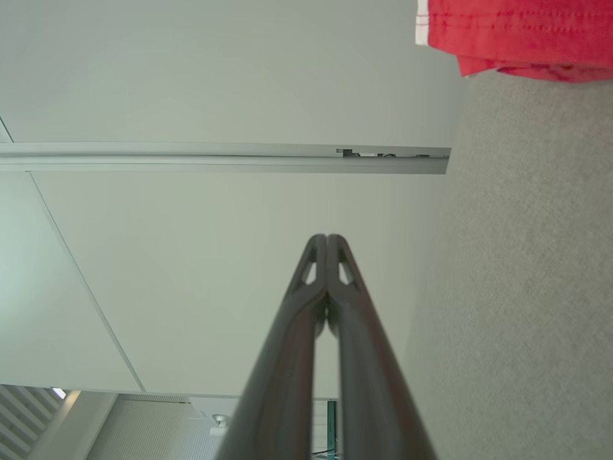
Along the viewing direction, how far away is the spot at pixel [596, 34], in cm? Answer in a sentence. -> The range from the camera to the spot at pixel [596, 34] is 9 cm.
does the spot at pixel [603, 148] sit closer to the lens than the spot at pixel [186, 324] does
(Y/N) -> Y
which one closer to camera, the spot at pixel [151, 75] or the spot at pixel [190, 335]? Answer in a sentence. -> The nearer to the camera, of the spot at pixel [151, 75] and the spot at pixel [190, 335], is the spot at pixel [151, 75].
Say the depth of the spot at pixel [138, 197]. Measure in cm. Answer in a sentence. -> From where the picture was taken, the spot at pixel [138, 197] is about 78 cm away.
